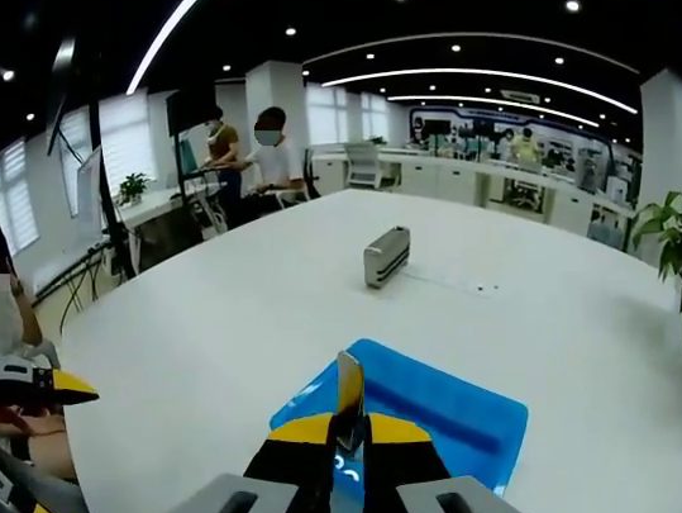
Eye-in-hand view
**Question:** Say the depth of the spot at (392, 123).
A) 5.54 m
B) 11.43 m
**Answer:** A) 5.54 m

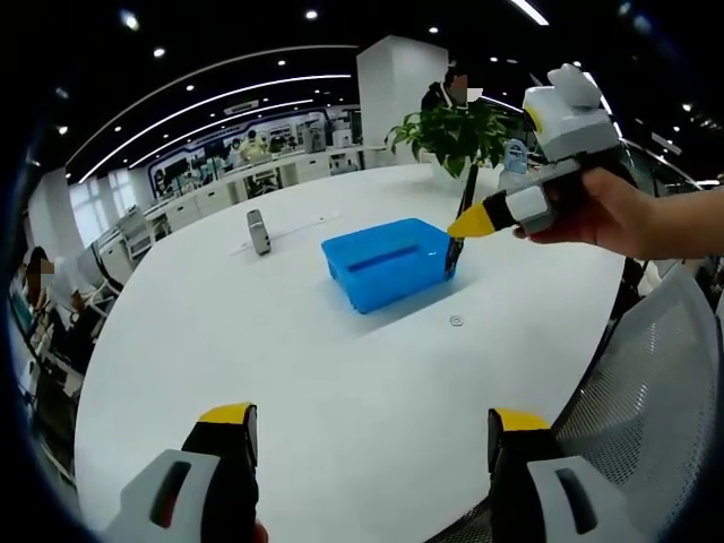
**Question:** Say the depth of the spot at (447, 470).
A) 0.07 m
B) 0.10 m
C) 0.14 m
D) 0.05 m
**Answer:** C) 0.14 m

